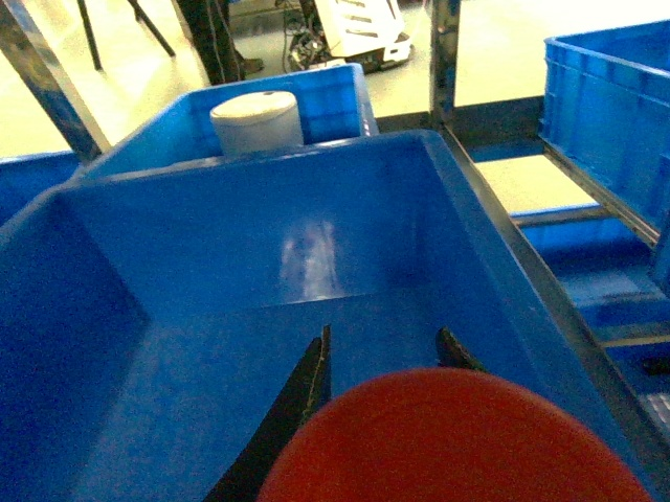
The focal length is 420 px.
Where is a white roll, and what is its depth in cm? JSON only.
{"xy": [257, 119], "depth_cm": 66.4}
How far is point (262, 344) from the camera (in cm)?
41.7
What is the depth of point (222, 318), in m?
0.450
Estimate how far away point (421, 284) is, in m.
0.437
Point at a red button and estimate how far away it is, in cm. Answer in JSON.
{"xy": [455, 445], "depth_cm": 6.6}
